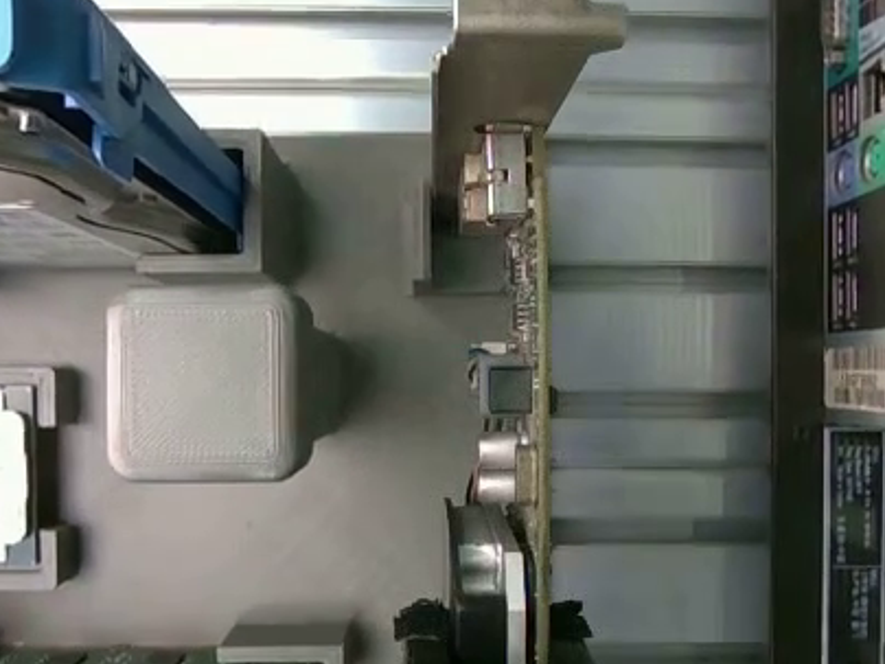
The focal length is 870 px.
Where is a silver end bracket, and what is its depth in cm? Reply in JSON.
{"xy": [518, 44], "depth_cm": 11.6}
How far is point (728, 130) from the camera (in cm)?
27.1
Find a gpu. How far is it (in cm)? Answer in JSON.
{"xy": [513, 382], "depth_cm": 14.8}
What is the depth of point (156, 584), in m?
0.264
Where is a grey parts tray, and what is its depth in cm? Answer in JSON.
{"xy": [360, 557], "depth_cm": 26.6}
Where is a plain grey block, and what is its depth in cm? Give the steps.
Position in the image: (207, 382)
Endpoints: (106, 382), (305, 382)
Size in the image = 305 - 106 = 199 px
True size: about 2.9 cm
Depth = focal length * true size / size in the image = 870 * 2.9 / 199 = 12.7 cm
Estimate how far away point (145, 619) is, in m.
0.264
